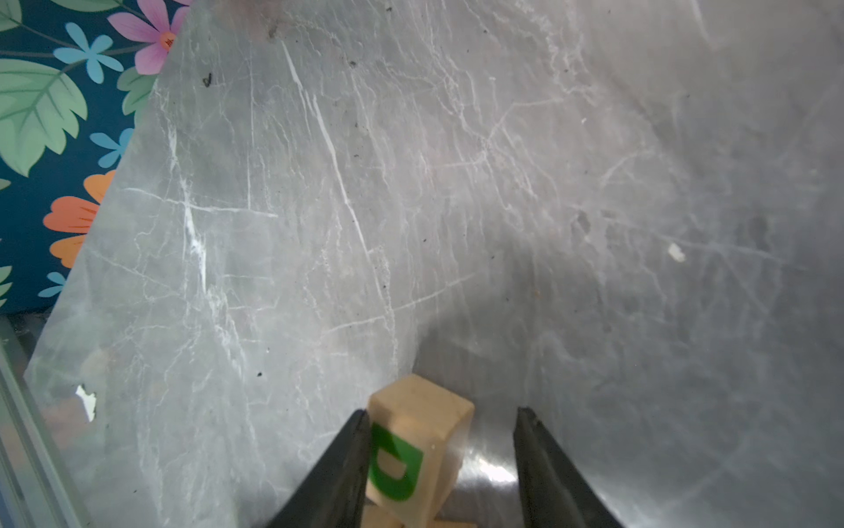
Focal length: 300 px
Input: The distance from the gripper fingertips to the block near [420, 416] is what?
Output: 8 millimeters
